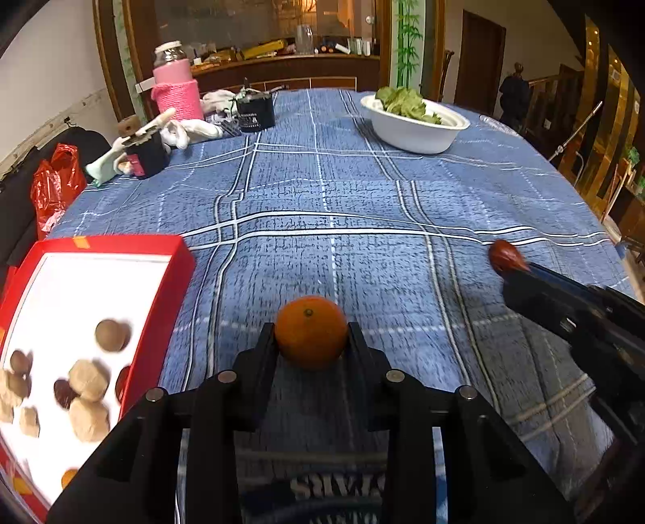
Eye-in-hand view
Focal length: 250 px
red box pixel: (173, 260)
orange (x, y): (311, 331)
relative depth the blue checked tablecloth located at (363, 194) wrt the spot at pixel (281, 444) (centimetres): 11.3
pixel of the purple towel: not in frame
